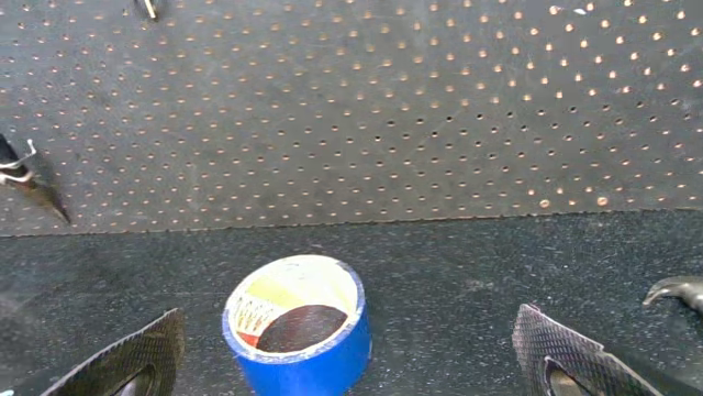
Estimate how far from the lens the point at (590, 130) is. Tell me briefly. About 12.0 inches from the camera.
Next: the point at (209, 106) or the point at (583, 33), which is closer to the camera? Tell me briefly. The point at (583, 33), I think.
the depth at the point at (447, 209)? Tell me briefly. Approximately 14.0 inches.
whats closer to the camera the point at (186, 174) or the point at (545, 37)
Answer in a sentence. The point at (545, 37) is nearer.
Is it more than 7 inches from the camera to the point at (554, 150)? yes
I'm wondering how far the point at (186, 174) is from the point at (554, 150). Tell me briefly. Just about 13.9 inches.
